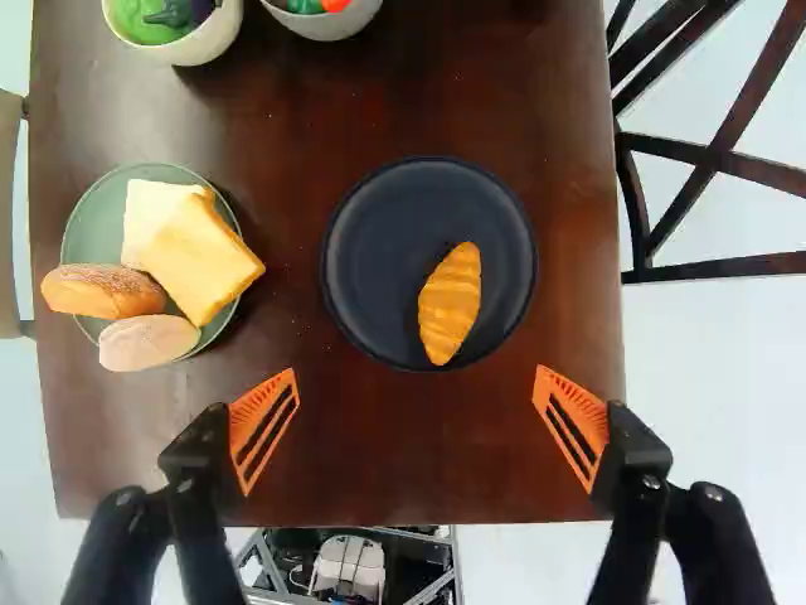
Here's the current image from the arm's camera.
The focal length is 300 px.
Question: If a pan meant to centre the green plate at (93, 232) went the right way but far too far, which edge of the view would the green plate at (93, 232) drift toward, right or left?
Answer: right

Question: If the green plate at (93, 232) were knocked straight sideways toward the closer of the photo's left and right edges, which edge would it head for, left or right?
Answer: left

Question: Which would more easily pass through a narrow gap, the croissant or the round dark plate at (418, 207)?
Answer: the croissant

